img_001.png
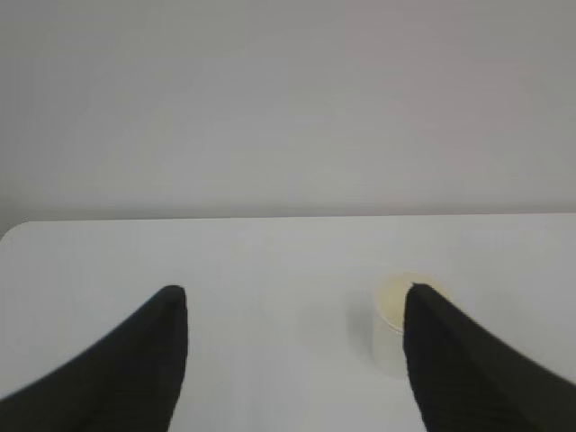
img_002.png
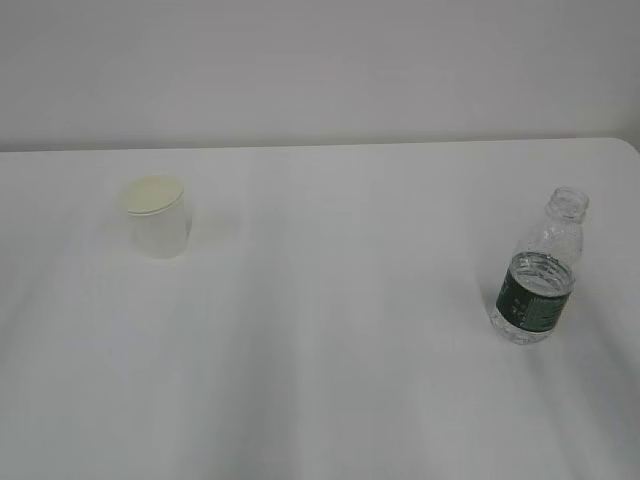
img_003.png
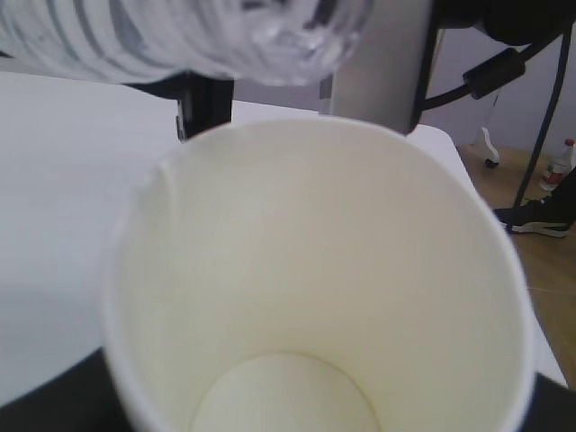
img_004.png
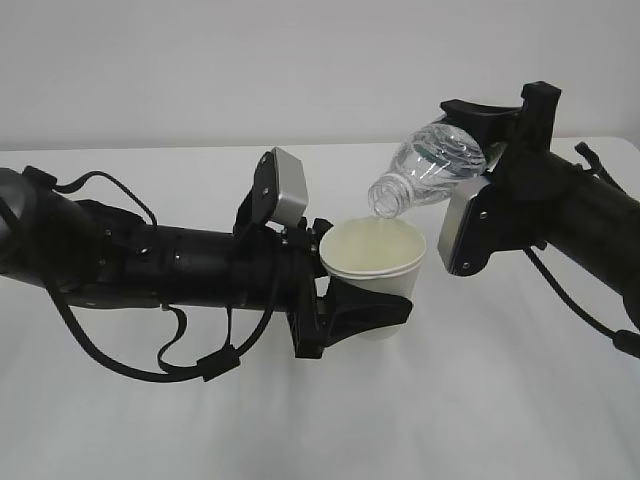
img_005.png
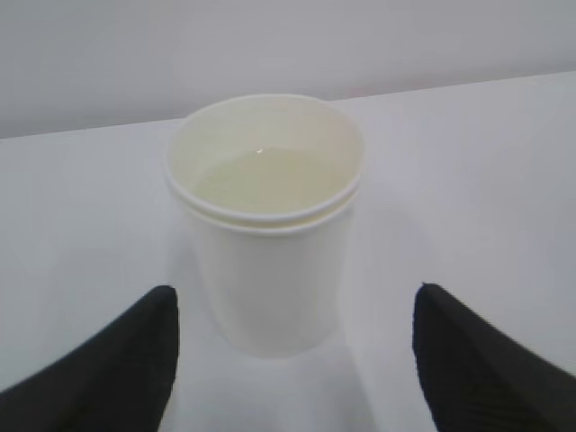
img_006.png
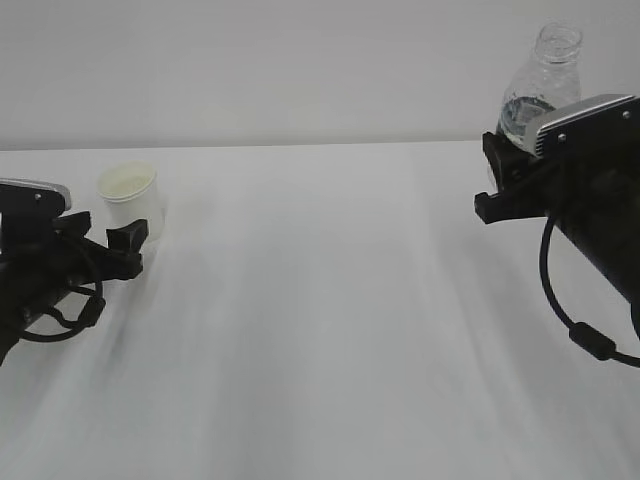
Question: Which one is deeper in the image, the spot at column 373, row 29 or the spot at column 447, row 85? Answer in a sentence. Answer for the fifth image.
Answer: Between the spot at column 373, row 29 and the spot at column 447, row 85, the one that lies farther from the camera is the spot at column 447, row 85.

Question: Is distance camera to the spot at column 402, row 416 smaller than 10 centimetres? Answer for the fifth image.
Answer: Nope.

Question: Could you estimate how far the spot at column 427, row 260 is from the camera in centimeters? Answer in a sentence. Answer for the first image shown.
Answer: The camera is separated from the spot at column 427, row 260 by 55.1 centimetres.

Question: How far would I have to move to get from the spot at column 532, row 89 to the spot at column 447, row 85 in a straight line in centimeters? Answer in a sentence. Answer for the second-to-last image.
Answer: Taking depth into account, the spot at column 532, row 89 and the spot at column 447, row 85 are 6.8 centimetres apart.

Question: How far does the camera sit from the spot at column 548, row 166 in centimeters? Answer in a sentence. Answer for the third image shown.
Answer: As far as I can tell, the spot at column 548, row 166 is 220.6 centimetres from the camera.

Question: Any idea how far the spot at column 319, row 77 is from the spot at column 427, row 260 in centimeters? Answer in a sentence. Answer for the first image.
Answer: The distance from the spot at column 319, row 77 to the spot at column 427, row 260 is 26.0 centimetres.

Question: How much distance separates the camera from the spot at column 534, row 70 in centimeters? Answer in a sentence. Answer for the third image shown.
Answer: The range from the camera to the spot at column 534, row 70 is 212.8 centimetres.

